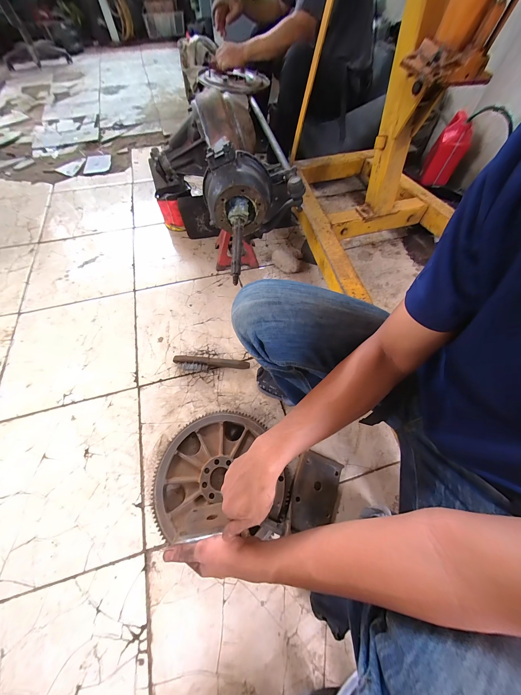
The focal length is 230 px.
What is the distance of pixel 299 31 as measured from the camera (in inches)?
27.50

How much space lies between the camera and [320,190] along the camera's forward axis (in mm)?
1212

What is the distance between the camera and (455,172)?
1.05 m

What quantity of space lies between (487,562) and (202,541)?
31.7 cm

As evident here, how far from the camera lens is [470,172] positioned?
104.4 centimetres

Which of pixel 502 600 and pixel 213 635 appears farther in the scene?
pixel 213 635

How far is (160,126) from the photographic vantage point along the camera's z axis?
1535 mm

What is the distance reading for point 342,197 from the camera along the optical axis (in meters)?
1.20

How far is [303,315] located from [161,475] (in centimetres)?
51.8

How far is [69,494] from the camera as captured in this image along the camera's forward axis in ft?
1.90

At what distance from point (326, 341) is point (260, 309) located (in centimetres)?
10.5

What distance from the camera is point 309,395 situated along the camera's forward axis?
0.33 meters

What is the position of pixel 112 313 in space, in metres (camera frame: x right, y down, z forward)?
(-0.531, -0.122, 0.838)

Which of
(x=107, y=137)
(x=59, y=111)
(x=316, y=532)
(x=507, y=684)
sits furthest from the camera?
(x=59, y=111)

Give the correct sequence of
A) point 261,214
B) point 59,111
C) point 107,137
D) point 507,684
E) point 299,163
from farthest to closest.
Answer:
point 59,111, point 107,137, point 299,163, point 261,214, point 507,684

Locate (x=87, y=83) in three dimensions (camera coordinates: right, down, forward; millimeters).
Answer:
(-1286, -1968, 1745)

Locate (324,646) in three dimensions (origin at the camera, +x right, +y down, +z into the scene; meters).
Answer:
(0.126, 0.587, 0.460)

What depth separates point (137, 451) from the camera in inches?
24.73

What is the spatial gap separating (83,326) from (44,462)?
434mm

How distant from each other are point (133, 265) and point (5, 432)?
26.28 inches

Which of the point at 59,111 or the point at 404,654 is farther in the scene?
the point at 59,111

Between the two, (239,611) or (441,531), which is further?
(239,611)

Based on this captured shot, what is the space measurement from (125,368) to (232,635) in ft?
2.26
